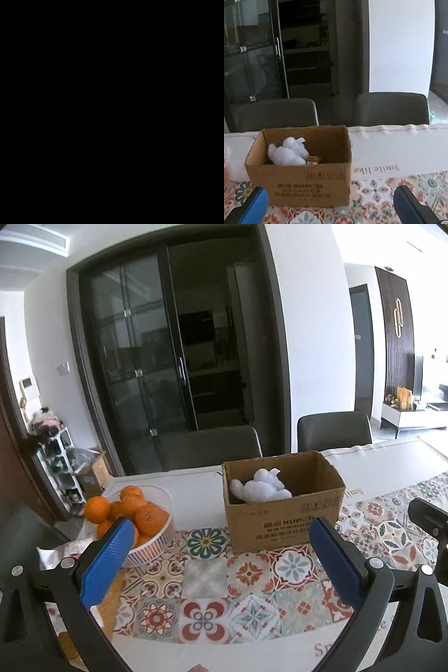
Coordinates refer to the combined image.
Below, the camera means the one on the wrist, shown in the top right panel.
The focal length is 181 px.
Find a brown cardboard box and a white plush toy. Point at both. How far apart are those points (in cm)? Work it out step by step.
Brown cardboard box: pixel (303, 185), depth ≈ 37.8 cm
White plush toy: pixel (286, 155), depth ≈ 41.9 cm
Offset in the image plane ≈ 7.7 cm
Depth offset = 41.9 − 37.8 = 4.1 cm
Total distance = √(offset in the image plane² + depth offset²) = √(7.7² + 4.1²) = 8.7 cm
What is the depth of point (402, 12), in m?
1.08
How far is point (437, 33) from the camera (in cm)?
267.6
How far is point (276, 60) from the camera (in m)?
1.41
